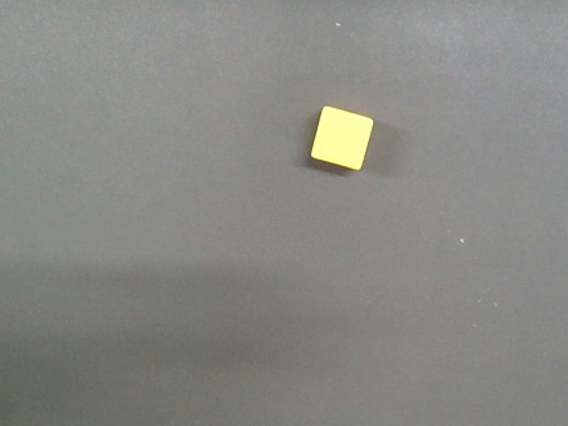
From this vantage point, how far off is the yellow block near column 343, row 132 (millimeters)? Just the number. 482
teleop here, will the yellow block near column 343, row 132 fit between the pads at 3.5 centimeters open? no
